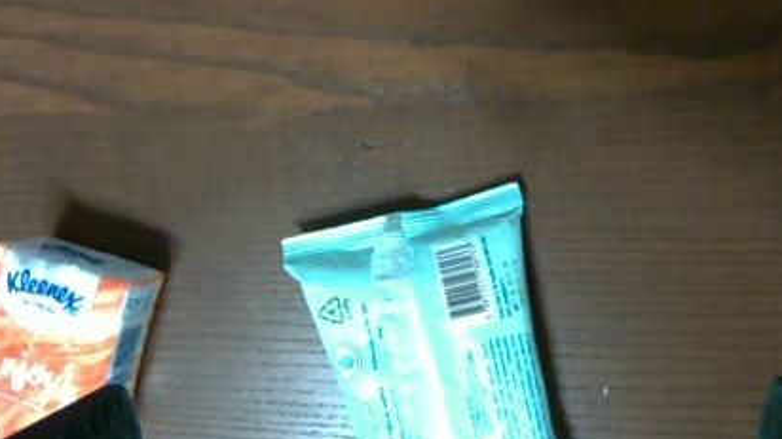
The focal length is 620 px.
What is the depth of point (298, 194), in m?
0.23
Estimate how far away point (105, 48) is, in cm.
23.4
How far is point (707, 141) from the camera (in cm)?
20.9
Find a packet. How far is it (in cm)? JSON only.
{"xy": [409, 274], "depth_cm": 20.6}
